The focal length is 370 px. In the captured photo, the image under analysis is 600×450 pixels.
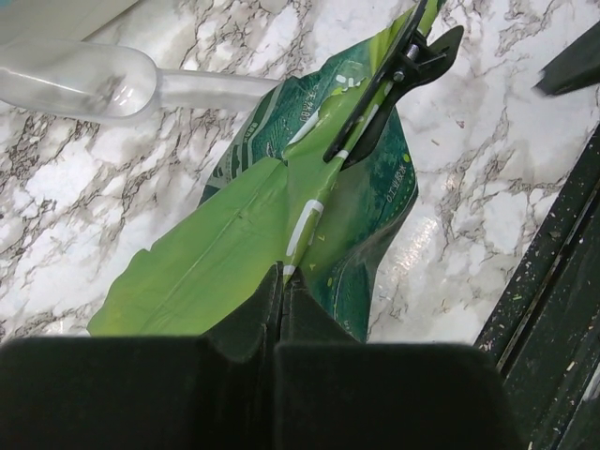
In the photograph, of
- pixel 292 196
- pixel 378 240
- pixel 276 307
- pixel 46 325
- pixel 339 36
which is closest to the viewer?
pixel 276 307

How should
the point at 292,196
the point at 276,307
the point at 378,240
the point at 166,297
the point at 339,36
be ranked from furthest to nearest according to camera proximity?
1. the point at 339,36
2. the point at 378,240
3. the point at 166,297
4. the point at 292,196
5. the point at 276,307

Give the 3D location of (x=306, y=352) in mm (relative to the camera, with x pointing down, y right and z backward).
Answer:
(11, 0, -33)

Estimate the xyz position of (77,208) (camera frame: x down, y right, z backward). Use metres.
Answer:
(-0.017, -0.184, -0.297)

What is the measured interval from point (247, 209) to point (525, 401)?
28.8 cm

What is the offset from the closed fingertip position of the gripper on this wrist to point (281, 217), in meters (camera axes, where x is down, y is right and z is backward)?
(-0.024, -0.003, -0.015)

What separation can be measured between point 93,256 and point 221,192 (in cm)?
16.6

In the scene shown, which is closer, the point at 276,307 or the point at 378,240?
the point at 276,307

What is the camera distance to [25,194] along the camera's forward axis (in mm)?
296

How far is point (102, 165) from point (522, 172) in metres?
0.366

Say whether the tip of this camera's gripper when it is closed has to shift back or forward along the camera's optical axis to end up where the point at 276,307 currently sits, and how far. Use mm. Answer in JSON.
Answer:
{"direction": "back", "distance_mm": 47}

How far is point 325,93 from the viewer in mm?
193

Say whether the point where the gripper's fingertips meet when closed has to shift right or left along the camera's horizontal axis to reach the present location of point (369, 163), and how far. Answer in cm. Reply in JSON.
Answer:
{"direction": "right", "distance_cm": 4.1}

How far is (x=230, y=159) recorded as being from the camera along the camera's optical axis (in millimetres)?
236

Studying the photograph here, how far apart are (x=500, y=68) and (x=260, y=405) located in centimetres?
38.7

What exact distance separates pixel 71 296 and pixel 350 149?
261 millimetres

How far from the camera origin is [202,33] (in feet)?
1.073

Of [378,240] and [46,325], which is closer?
[378,240]

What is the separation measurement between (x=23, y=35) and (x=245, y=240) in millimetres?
242

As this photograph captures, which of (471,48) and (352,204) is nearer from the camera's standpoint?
(352,204)

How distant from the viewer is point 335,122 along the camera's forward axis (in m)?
0.153

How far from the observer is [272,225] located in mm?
165

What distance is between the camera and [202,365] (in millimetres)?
38

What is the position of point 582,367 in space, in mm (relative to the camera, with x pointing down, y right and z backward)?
(116, 236, -306)

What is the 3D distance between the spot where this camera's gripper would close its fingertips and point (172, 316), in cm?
5.5

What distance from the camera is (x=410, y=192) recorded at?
205mm

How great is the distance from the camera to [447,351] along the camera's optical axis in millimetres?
33
